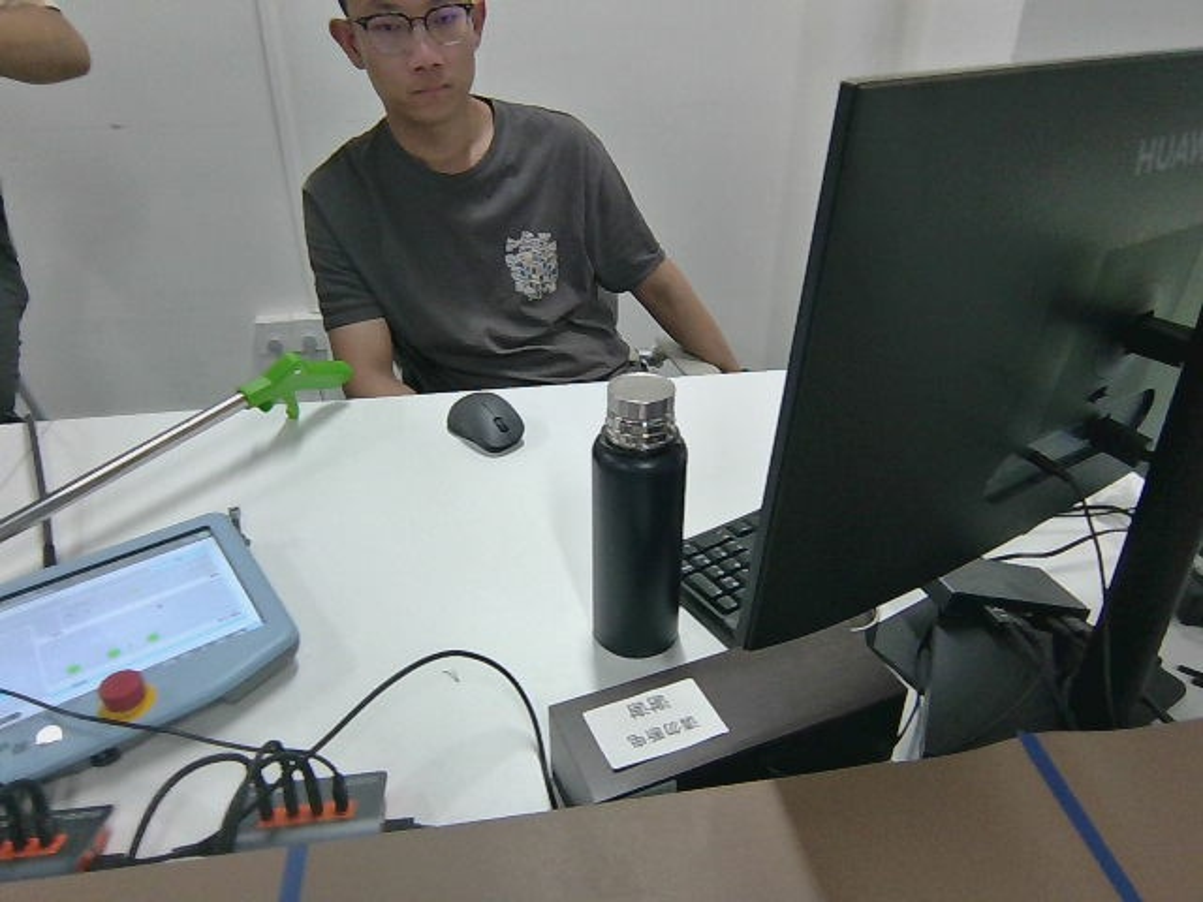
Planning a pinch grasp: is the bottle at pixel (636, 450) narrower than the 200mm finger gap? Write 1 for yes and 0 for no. 1
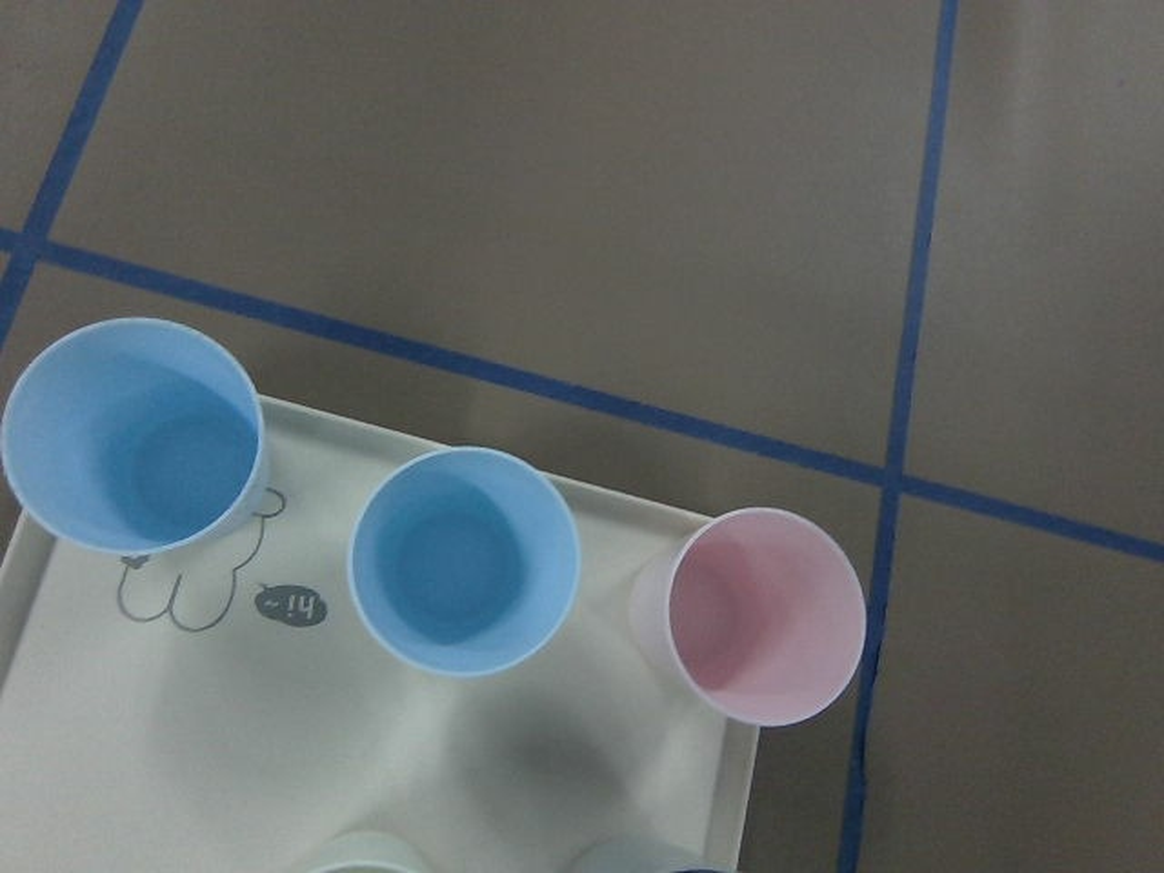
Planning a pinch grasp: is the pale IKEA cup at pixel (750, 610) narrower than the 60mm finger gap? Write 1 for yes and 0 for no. 0
